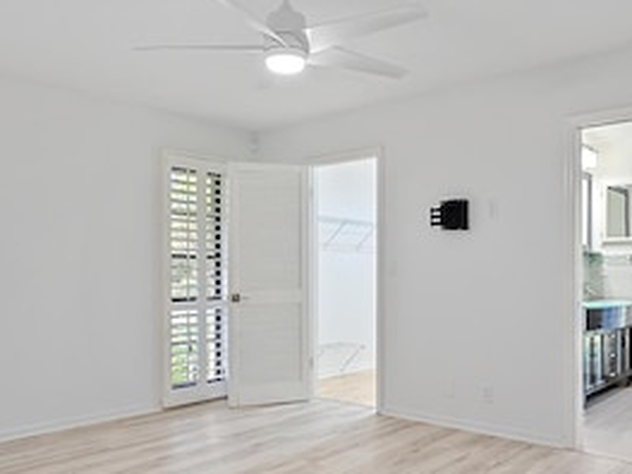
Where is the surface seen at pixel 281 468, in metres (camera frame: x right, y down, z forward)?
(-0.20, 1.36, 3.75)

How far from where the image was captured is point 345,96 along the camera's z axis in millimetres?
5077

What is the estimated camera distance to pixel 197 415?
5098 millimetres

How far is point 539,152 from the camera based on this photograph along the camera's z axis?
172 inches

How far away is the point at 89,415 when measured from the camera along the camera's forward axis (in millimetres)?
4838

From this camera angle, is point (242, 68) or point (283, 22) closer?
point (283, 22)

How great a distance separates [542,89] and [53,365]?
3905 mm

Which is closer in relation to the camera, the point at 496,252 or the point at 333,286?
the point at 496,252

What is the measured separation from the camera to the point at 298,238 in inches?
227

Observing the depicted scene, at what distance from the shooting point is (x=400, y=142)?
5.13 m

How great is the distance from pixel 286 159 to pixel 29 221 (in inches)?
90.1

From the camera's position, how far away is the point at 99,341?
4938 mm

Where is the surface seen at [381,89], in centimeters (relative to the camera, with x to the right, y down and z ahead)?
(49, -107, 488)

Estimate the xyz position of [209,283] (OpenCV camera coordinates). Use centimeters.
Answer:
(-91, 41, 559)

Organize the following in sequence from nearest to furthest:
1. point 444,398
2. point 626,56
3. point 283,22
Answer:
point 283,22
point 626,56
point 444,398

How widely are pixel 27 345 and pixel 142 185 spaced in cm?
151

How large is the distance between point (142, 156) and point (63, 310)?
1.36 m

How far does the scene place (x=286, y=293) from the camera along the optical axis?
18.7 ft

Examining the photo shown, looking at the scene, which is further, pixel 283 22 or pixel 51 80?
pixel 51 80

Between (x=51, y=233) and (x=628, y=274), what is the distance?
5.59 metres

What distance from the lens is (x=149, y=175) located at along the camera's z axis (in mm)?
5300

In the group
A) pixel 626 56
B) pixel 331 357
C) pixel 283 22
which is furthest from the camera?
pixel 331 357

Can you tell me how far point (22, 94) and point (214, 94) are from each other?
4.36ft
